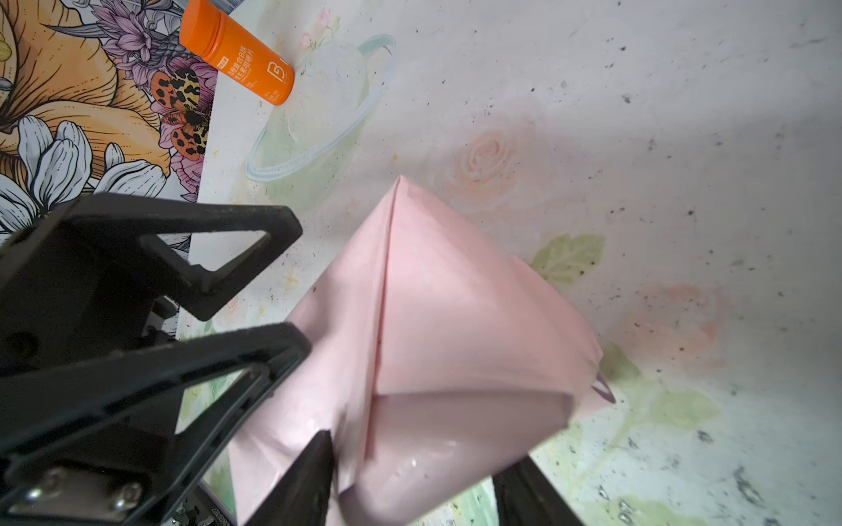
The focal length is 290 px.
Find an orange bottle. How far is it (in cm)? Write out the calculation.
Pixel: (212, 35)
Opposite edges: (221, 71), (250, 33)
Size in the image = √((250 − 221)² + (71 − 33)²) = 48 px
True size ≈ 5.2 cm
Depth = focal length × true size / size in the image = 290 × 5.2 / 48 = 31.4 cm
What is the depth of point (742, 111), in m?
0.145
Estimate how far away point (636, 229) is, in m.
0.164
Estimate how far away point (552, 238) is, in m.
0.188
